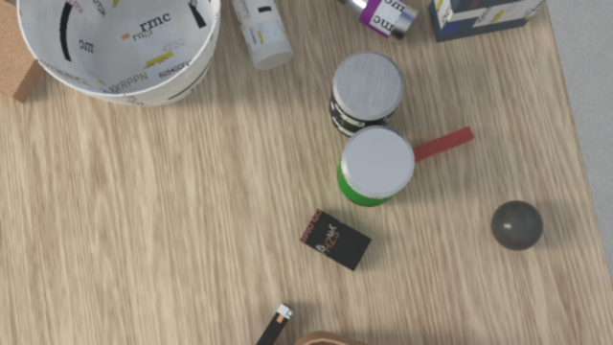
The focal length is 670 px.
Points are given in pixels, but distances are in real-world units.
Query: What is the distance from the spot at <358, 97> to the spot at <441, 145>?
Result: 14.0 cm.
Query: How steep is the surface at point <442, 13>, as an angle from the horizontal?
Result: 90 degrees.
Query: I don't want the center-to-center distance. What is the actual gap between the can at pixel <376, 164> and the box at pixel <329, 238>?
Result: 2.8 cm.
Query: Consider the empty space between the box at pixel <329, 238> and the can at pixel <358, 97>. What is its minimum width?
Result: 9.3 cm.
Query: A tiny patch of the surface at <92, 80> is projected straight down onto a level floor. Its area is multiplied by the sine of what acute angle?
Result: 13 degrees.
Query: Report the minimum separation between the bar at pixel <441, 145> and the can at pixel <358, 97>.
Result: 3.4 cm.
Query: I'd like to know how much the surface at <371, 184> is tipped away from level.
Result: 0 degrees.
